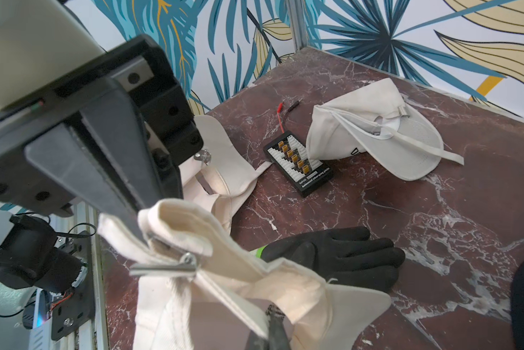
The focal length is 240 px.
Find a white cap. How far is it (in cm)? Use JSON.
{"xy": [403, 141], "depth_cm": 38.5}
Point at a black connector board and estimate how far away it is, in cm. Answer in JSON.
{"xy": [305, 172], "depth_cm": 42.5}
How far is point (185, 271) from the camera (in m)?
0.090
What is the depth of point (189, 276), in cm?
9.4
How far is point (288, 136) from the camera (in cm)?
49.1
